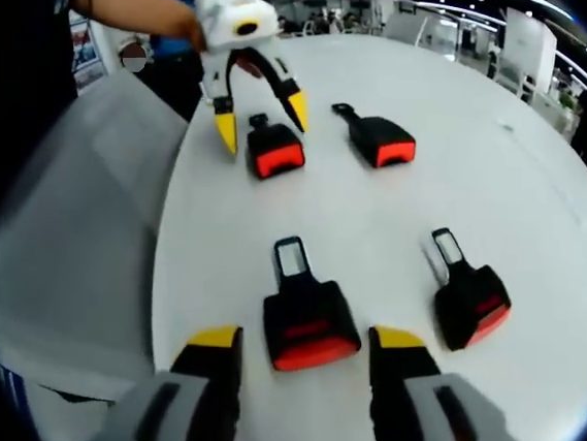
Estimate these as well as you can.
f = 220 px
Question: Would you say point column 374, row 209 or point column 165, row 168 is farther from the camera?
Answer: Point column 165, row 168

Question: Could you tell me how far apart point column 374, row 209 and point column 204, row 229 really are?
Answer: Roughly 15.3 cm

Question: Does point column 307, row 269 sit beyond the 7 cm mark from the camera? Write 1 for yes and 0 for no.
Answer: 1

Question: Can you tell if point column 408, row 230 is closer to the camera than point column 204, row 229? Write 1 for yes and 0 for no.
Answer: 1

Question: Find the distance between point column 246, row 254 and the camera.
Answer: Roughly 16.8 cm

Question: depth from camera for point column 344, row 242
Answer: Roughly 16.2 cm

